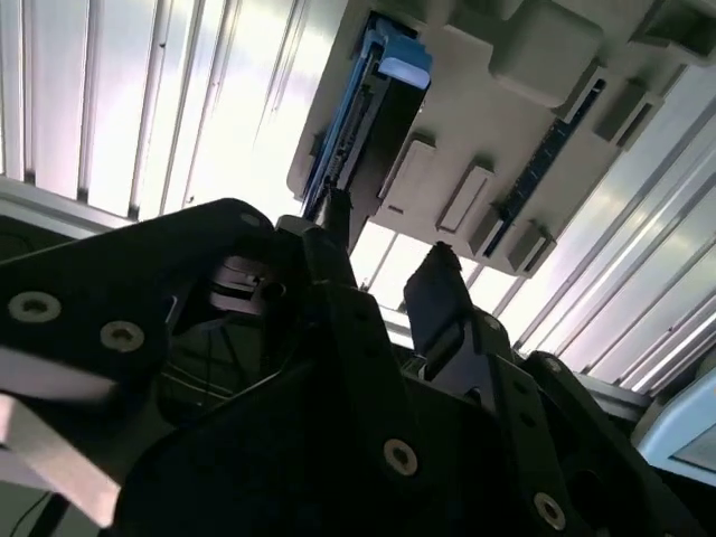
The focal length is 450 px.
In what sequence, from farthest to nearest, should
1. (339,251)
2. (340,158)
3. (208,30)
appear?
(208,30) > (340,158) > (339,251)

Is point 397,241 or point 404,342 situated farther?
point 404,342

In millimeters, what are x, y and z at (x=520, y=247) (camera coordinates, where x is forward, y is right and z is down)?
(342, 127, -14)

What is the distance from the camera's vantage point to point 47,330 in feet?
0.199

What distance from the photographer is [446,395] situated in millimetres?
90

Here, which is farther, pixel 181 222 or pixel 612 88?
pixel 612 88

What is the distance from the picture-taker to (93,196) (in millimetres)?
349

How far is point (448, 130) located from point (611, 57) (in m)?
0.109

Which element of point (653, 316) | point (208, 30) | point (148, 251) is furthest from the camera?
point (653, 316)

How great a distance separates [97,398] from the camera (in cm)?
6.1

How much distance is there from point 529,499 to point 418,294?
0.270 feet

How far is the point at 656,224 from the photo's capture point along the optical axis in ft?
1.143

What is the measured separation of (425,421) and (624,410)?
0.486 metres

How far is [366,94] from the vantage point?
154mm

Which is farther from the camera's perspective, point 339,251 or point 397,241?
point 397,241

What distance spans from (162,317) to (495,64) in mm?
150

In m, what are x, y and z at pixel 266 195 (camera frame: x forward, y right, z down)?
(0.345, -0.069, -0.055)

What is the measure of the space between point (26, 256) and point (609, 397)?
1.704ft

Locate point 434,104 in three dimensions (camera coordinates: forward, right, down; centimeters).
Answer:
(29.5, 5.2, -10.8)

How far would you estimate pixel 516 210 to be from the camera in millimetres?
311

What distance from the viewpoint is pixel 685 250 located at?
36.0 centimetres

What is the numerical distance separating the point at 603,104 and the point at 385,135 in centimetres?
21.0

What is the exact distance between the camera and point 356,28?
0.275 m
